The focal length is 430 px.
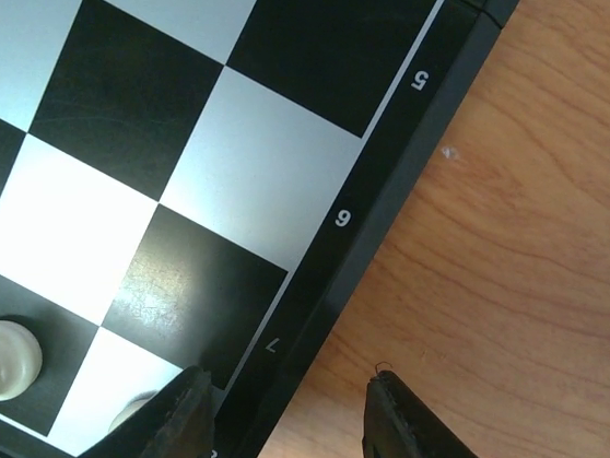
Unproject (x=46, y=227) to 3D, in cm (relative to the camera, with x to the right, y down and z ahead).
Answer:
(-5.7, 0.0, 9.1)

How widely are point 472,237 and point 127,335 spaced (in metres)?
0.085

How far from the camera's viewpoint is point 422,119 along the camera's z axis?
0.291 feet

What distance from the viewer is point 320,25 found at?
0.283 ft

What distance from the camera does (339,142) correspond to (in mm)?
89

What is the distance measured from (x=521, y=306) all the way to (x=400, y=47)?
0.070m

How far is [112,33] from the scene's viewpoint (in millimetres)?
86

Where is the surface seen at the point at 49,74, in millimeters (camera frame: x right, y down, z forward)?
(-53, -32, 87)

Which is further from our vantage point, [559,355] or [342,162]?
[559,355]

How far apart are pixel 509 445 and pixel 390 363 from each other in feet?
0.130

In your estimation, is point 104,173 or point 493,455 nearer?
point 104,173

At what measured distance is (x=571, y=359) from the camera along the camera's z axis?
0.111m

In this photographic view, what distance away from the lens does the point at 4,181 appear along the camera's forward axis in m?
0.090

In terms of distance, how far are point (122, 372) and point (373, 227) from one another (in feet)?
0.214

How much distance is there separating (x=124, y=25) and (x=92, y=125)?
0.069 ft

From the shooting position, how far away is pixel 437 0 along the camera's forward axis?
3.38 inches

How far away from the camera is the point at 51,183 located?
3.54 inches

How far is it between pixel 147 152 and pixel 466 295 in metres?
0.083

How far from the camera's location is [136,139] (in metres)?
0.089

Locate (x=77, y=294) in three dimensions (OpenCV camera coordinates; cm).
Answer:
(-5.1, 1.5, 9.3)

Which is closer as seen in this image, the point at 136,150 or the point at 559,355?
the point at 136,150
